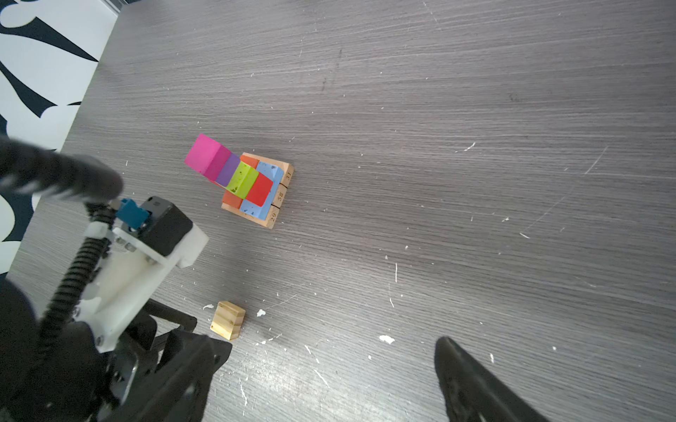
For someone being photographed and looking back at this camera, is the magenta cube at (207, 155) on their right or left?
right
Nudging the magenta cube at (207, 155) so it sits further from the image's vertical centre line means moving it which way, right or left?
left
